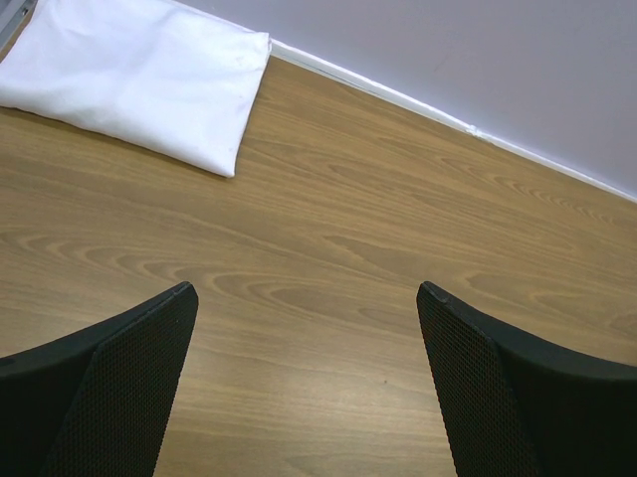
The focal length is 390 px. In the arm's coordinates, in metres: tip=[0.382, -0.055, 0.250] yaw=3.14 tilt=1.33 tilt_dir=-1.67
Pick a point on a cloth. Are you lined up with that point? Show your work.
Cloth: pixel (157, 75)
Spot straight below the gripper: (223, 366)
Error right in the image ≈ -0.099 m
Error up in the image ≈ 0.277 m
Image right, in the arm's axes = (cos(yaw), sin(yaw)) = (cos(3.14), sin(3.14)) = (-1.000, 0.002)
Image up, in the arm's axes = (-sin(yaw), cos(yaw)) = (-0.002, -1.000)
Move = error right · image right + error up · image up = -0.099 · (-1.000, 0.002) + 0.277 · (-0.002, -1.000) = (0.098, -0.277) m
New position = tip + move = (0.382, -0.055) + (0.098, -0.277) = (0.480, -0.332) m
Distance to move = √(0.098² + (-0.277)²) = 0.294 m
Lined up (within 0.02 m)? 0.294 ≥ 0.02, so no
